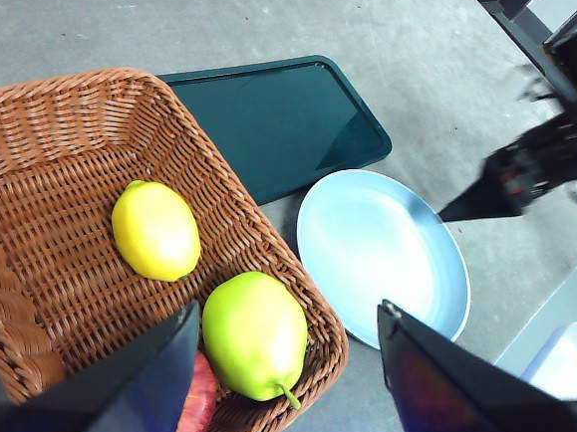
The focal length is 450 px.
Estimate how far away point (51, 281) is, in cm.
30.9
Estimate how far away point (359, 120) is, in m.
0.55
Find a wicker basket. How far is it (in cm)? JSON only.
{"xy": [44, 134], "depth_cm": 34.2}
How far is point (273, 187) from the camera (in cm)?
44.1
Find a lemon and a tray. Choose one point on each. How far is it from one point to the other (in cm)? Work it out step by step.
Lemon: pixel (154, 229), depth ≈ 30.3 cm
Tray: pixel (273, 119), depth ≈ 48.9 cm
Gap across the image ≈ 13.7 cm
Depth gap = 48.9 − 30.3 = 18.6 cm
Distance = √(gap across the image² + depth gap²) = √(13.7² + 18.6²) = 23.1 cm
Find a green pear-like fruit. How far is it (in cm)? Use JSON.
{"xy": [254, 333], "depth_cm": 27.6}
